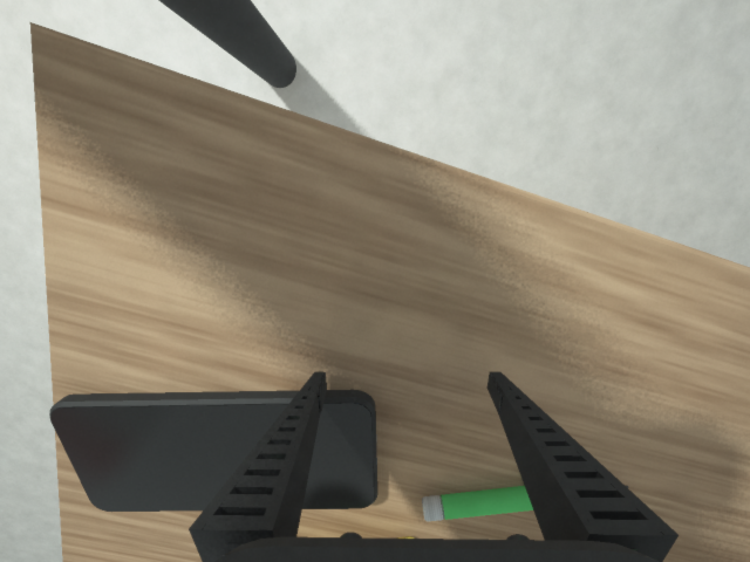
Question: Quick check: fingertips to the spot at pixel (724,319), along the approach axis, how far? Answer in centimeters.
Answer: 1.0 centimeters

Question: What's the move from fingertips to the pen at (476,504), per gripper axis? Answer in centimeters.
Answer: right by 3.8 centimeters, down by 7.5 centimeters and back by 0.6 centimeters

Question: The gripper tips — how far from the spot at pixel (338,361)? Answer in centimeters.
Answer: 3.1 centimeters

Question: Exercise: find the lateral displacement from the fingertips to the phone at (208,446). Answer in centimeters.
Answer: left by 9.2 centimeters

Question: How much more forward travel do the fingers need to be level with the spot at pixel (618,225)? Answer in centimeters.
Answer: 1.2 centimeters

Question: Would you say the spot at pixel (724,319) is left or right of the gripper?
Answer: right

